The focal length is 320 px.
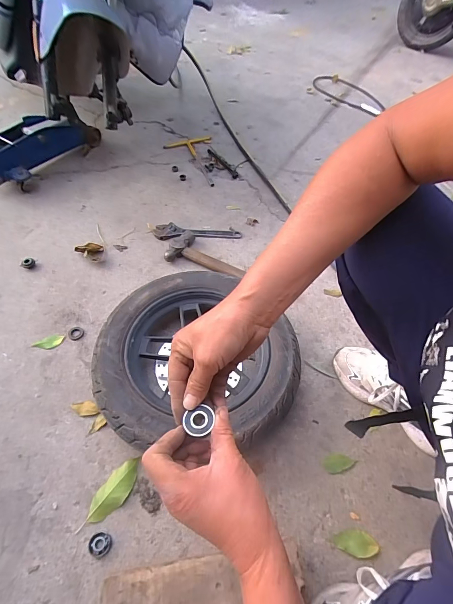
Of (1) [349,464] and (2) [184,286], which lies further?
(2) [184,286]

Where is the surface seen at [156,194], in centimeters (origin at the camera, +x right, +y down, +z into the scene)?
(-21.1, -32.2, 95.0)

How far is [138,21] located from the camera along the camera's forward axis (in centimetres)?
90.6

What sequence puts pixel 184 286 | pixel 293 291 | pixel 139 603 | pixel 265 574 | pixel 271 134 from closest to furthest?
pixel 265 574, pixel 293 291, pixel 139 603, pixel 184 286, pixel 271 134

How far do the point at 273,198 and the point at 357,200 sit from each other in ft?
2.374

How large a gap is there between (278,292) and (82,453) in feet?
1.556

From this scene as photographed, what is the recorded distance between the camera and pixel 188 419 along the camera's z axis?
0.311 meters

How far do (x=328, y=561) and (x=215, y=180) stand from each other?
38.27 inches

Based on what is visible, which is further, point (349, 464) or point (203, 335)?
point (349, 464)

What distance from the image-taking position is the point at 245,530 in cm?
24.6

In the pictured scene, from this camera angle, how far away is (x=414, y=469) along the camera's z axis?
0.565 metres

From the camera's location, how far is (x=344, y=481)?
553 millimetres

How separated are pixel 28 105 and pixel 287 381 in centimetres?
134.7

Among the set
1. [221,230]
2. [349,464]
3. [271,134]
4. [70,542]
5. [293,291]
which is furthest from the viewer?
[271,134]

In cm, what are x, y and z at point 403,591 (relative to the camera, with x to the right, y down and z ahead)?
(11.8, 19.3, 21.2)

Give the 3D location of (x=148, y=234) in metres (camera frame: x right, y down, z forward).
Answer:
(-0.213, -0.185, 0.869)

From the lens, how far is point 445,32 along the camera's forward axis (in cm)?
183.5

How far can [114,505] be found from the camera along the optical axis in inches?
19.90

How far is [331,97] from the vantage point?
1.414m

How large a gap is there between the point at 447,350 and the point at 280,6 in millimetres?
2830

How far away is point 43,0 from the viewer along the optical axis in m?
0.638

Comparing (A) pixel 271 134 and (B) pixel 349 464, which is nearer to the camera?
(B) pixel 349 464

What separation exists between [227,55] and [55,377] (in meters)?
1.640
